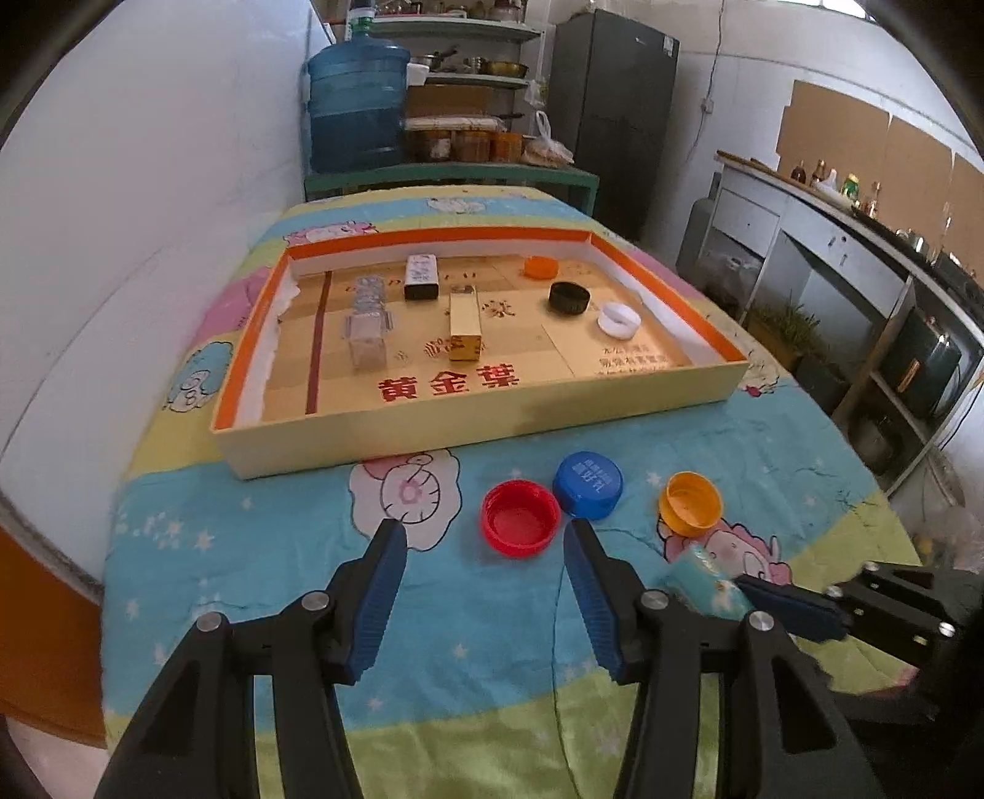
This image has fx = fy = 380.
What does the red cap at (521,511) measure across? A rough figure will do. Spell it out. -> Three centimetres.
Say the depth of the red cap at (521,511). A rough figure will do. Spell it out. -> Fifteen centimetres.
